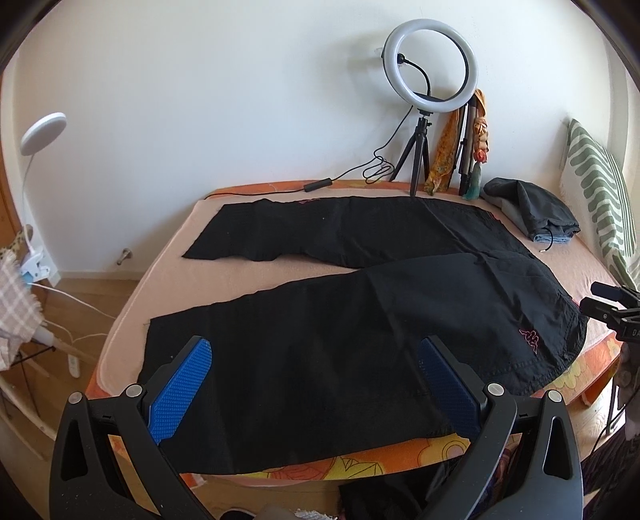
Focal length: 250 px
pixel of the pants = 360,288
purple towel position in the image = not in view
